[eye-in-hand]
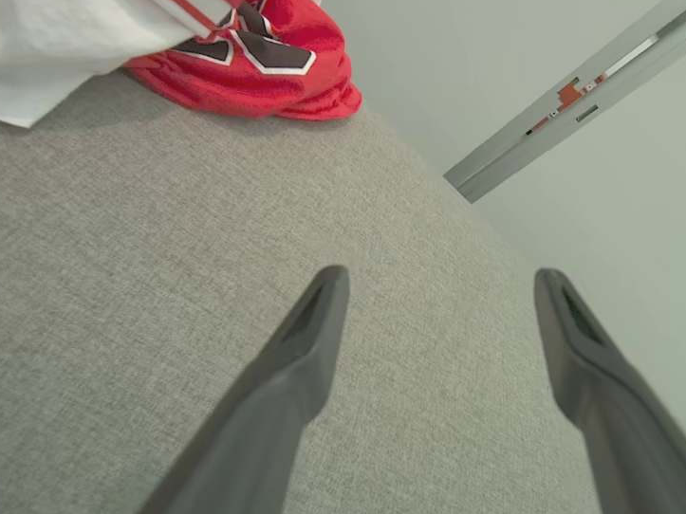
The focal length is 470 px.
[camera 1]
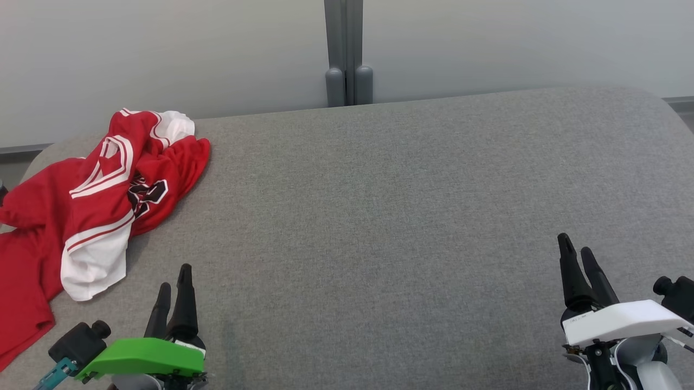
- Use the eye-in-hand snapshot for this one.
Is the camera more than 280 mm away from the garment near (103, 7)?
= no
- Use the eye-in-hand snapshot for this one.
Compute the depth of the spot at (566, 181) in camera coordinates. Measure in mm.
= 716
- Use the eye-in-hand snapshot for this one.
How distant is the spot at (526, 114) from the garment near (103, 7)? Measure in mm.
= 629
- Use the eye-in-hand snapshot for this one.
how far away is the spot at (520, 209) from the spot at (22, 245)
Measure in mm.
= 728
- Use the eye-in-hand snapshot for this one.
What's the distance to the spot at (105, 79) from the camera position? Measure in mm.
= 227
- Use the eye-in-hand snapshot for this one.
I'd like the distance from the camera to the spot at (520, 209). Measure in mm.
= 767
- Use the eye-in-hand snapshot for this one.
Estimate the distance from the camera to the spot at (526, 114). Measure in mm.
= 671
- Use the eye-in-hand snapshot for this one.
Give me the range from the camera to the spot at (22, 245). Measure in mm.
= 170
